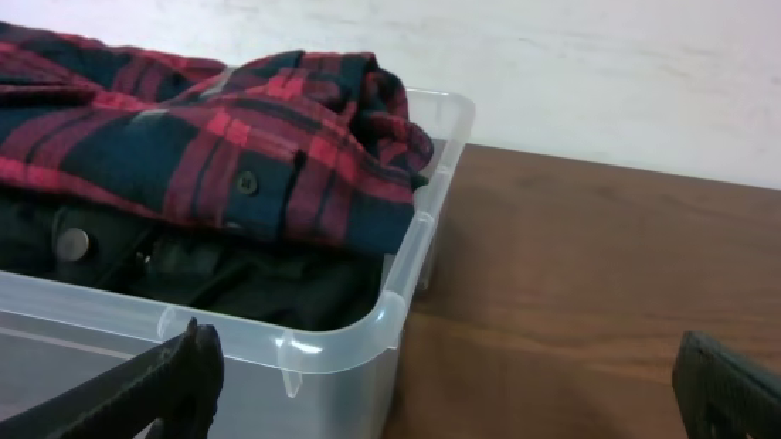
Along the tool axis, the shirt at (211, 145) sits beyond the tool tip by 127 mm.
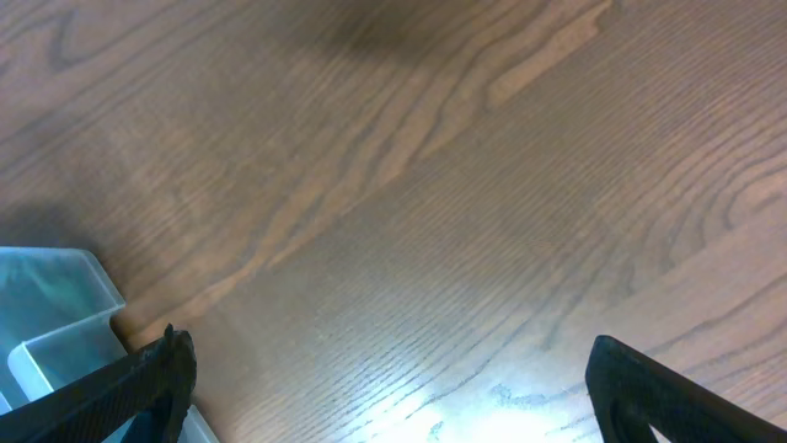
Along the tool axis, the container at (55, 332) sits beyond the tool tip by 141 mm.
